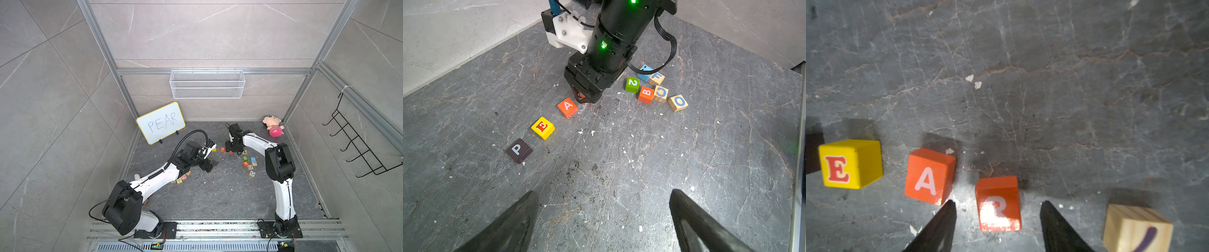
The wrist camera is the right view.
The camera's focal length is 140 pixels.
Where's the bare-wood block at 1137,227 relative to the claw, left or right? right
